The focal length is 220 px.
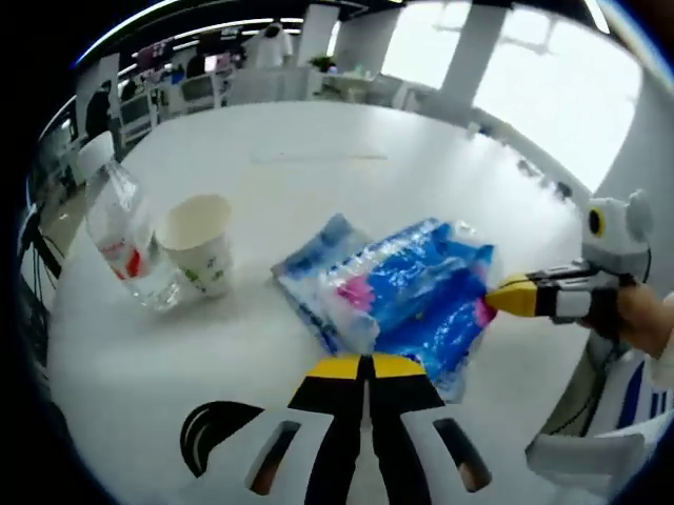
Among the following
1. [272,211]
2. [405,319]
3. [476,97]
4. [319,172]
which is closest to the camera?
[405,319]

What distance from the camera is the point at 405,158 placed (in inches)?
19.39

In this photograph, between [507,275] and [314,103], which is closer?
[507,275]

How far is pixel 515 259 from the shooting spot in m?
0.34

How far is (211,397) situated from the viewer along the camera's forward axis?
130 millimetres

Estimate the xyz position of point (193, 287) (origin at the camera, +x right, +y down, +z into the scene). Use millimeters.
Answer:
(-175, 30, 188)

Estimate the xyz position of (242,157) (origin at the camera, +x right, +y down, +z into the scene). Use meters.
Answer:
(-0.230, -0.202, 0.367)

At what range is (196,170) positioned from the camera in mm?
318

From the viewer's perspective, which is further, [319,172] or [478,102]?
[478,102]

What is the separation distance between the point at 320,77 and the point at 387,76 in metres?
0.95

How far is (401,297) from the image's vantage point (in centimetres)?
14.5

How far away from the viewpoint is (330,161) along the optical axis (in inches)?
15.88

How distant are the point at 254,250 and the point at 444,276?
20.1 cm

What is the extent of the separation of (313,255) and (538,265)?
430mm

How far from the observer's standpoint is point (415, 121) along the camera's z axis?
0.84m

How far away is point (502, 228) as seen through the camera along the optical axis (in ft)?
1.29

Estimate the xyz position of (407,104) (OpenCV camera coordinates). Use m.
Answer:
(0.606, -1.947, 2.282)

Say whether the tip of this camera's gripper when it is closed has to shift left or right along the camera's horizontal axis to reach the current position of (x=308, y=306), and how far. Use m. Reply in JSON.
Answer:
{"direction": "left", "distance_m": 0.044}

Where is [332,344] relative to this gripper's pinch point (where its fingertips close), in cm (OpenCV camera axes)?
(-2.1, 2.4, 6.1)

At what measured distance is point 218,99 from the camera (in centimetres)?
138.2

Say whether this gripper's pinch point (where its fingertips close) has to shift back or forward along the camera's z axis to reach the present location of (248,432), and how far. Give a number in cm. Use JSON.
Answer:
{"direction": "back", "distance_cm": 7.9}

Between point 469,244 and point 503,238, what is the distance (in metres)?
0.27

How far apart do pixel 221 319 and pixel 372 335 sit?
148 millimetres

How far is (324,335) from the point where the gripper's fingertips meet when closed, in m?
0.07

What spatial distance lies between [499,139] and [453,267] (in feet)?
8.26

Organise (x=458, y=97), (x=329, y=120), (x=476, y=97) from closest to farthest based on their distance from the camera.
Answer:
(x=329, y=120), (x=476, y=97), (x=458, y=97)

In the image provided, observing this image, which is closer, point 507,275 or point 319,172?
point 507,275
